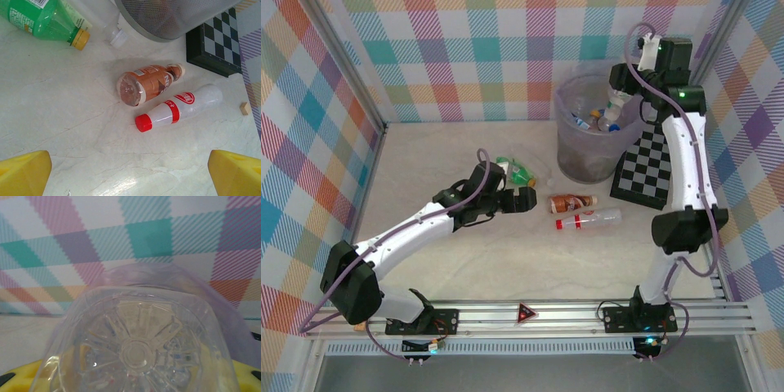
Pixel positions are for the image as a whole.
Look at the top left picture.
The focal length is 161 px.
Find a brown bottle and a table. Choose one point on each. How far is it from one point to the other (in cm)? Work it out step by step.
Brown bottle: pixel (149, 83), depth ≈ 24.7 cm
Table: pixel (61, 102), depth ≈ 24.1 cm
Difference across the image ≈ 13.6 cm
Depth difference = 24.7 - 24.1 = 0.6 cm
Total distance = sqrt(difference across the image^2 + depth difference^2) = sqrt(13.6^2 + 0.6^2) = 13.6 cm
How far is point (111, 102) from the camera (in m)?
0.282
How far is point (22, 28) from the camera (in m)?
0.207
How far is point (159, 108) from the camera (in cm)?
29.5
